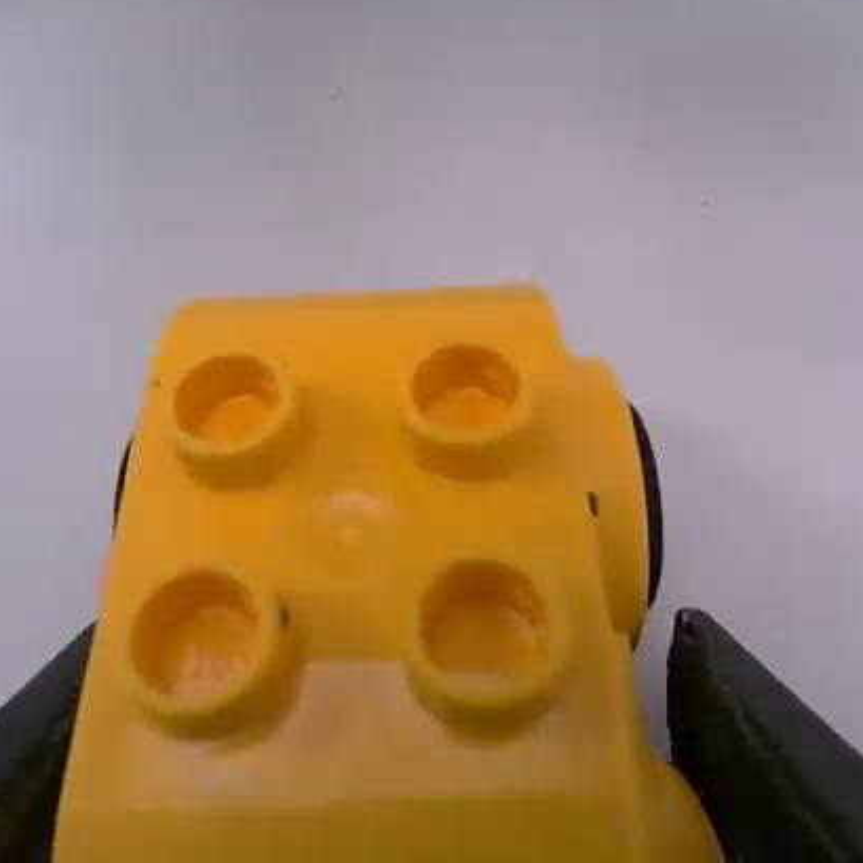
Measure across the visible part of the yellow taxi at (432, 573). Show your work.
Physical size ≈ 5.0 cm
Edge pixels: (108, 573), (650, 573)
Apparent size = 650 − 108 = 542 px
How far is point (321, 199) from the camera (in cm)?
15.9
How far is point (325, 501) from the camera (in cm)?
6.9
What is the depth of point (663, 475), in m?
0.12
